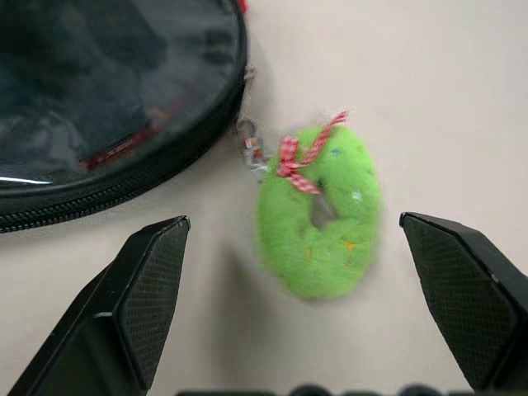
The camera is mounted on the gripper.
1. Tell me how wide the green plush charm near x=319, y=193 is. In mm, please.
About 55 mm across.
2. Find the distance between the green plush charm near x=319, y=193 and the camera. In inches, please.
Roughly 5.9 in from the viewpoint.
